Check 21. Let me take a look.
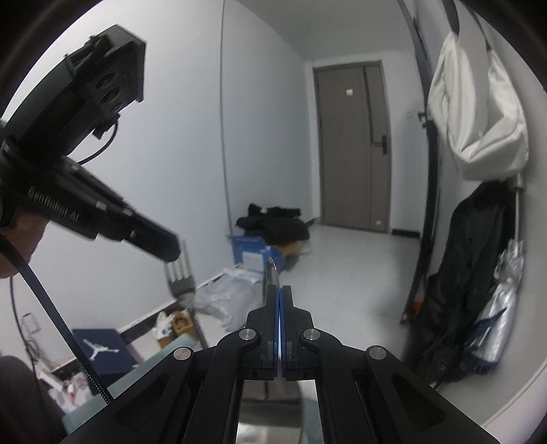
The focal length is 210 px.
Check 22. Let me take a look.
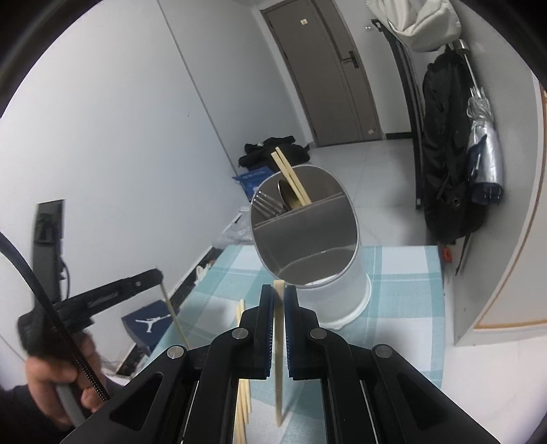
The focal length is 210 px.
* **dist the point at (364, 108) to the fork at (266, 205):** 8 ft.
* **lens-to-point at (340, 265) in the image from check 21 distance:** 5 ft.
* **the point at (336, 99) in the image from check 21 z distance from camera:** 7 ft.
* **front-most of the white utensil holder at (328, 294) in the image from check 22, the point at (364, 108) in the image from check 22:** The white utensil holder at (328, 294) in the image from check 22.
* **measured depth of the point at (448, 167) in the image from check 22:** 1 ft.
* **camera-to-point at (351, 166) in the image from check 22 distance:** 6 ft.
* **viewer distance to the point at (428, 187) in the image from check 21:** 2 ft.
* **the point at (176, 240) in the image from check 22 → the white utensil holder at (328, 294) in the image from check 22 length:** 3 ft.
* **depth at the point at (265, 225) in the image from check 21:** 4 ft.
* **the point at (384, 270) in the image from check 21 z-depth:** 5 ft.
